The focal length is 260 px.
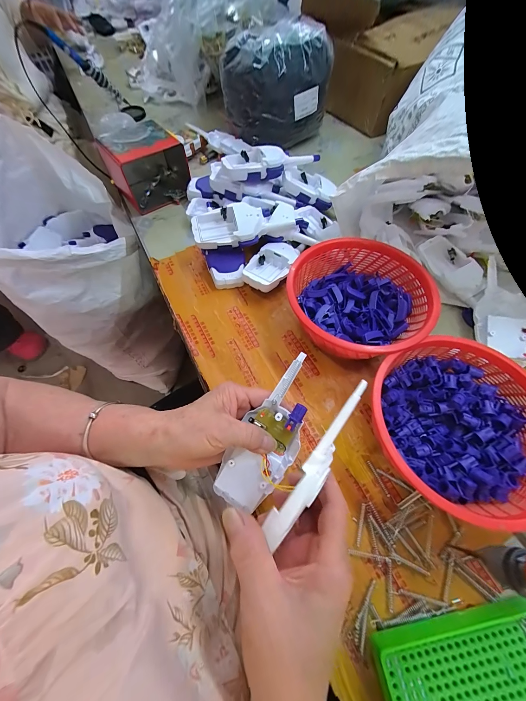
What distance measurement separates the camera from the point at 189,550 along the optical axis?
0.776 ft

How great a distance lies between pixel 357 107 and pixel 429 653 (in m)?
0.935

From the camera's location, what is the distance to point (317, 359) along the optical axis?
1.214ft

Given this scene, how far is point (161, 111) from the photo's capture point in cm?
74.9

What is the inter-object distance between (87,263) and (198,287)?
0.229 metres

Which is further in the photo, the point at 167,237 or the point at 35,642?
the point at 167,237

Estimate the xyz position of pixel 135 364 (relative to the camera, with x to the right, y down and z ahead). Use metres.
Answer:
(-0.418, 0.046, 0.861)

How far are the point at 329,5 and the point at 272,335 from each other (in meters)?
0.697

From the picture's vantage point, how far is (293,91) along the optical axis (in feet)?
1.697

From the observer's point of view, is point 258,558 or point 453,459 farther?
point 453,459

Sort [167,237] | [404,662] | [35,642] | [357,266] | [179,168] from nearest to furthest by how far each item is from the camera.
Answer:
[35,642] < [404,662] < [357,266] < [167,237] < [179,168]

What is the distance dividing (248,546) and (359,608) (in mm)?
169

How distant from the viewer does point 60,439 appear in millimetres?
250

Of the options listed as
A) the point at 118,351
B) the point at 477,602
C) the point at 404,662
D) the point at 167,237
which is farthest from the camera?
the point at 118,351

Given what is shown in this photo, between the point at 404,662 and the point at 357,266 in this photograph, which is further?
the point at 357,266

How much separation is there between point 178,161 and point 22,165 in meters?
0.324

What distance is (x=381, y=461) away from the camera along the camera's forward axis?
0.306 m

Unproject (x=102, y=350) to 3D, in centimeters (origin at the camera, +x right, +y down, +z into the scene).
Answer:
(-42.8, -0.1, 69.9)

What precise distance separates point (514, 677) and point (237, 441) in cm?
30.2

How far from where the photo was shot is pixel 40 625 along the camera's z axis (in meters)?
0.132

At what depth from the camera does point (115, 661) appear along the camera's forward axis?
5.65 inches

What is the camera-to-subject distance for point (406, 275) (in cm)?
36.6

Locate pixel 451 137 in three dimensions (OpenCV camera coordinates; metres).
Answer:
(0.202, -0.228, 0.281)
